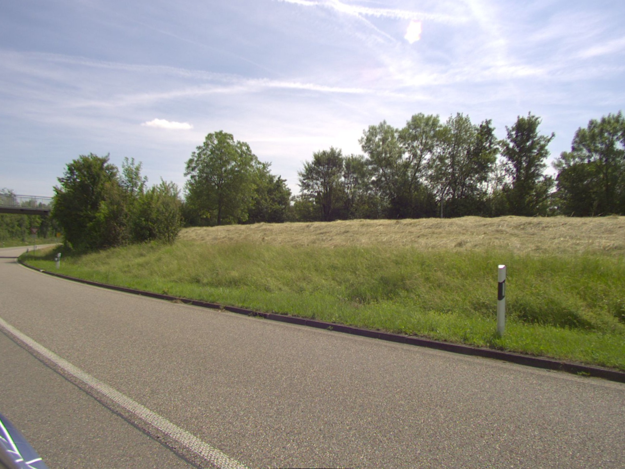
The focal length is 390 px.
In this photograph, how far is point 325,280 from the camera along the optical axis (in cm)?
1114

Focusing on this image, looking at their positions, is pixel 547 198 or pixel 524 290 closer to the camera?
pixel 524 290

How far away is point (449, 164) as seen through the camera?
35.4 m

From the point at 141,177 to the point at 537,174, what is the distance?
1294 inches

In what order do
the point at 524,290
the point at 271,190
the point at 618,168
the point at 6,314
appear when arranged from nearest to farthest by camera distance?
the point at 524,290 → the point at 6,314 → the point at 618,168 → the point at 271,190

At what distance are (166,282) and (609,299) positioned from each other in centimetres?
1311

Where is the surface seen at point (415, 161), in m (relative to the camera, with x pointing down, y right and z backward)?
(-7.86, 11.50, -43.39)

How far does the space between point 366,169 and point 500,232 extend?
32223 millimetres

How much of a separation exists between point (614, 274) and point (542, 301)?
185 cm

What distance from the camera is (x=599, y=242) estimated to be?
31.9ft

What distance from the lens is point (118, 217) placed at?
29546mm

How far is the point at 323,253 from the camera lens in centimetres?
1308

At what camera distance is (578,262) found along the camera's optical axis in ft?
26.8

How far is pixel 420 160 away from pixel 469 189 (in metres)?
5.83

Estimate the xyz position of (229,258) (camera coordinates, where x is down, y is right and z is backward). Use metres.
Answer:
(0.97, -3.46, -16.19)

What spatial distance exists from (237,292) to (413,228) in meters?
7.79

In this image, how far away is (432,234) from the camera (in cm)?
1368

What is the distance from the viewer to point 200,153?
41720 millimetres

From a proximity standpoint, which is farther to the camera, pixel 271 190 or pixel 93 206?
pixel 271 190

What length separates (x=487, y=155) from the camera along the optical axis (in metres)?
36.6

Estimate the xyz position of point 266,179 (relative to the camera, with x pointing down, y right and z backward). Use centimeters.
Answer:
(-778, -665, -5652)

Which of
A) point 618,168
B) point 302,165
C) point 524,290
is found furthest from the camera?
point 302,165

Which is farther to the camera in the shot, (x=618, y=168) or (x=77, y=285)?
(x=618, y=168)
